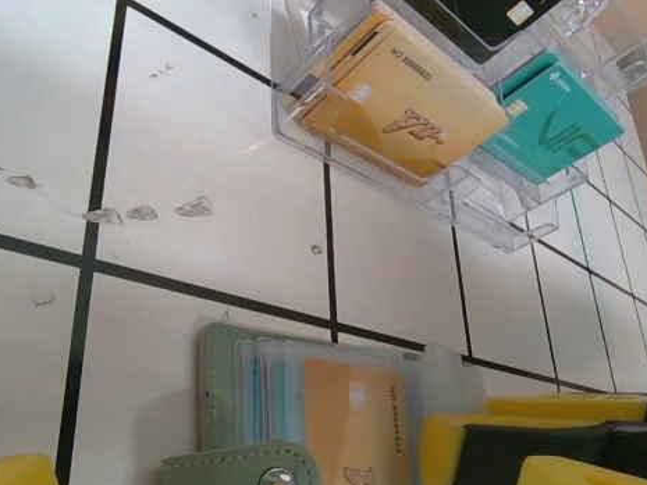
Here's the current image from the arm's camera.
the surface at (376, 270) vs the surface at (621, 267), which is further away surface at (621, 267)
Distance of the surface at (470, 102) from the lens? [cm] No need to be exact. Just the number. 25
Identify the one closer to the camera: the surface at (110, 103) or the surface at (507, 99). surface at (110, 103)
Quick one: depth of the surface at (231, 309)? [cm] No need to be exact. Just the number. 18
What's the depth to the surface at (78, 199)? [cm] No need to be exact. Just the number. 15
